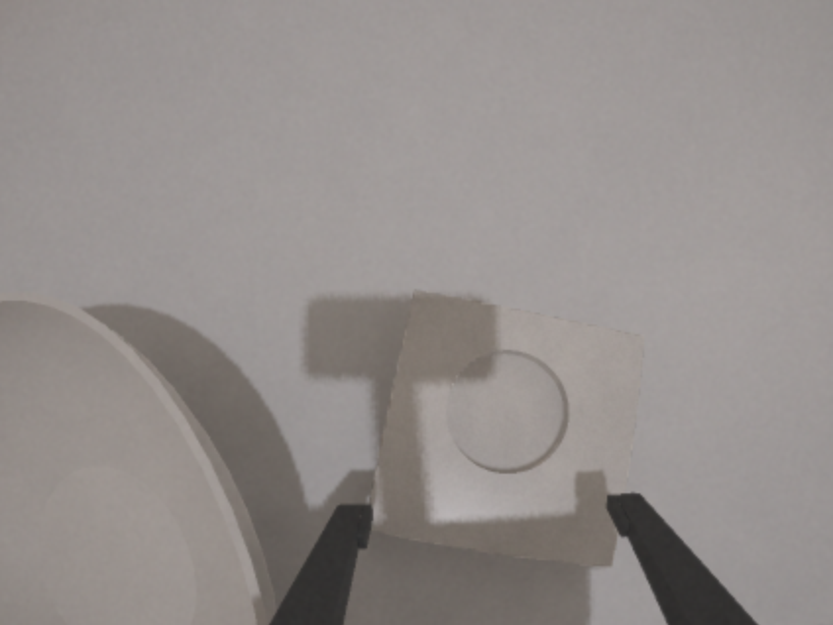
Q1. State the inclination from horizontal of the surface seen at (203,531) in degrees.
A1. 38°.

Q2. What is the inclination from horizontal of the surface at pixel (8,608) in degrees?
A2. 40°.

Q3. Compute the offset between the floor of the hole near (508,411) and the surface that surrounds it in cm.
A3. 0.6 cm.

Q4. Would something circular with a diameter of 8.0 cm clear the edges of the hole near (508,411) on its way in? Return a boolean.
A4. False

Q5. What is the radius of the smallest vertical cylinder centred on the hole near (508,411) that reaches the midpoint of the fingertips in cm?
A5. 2.8 cm.

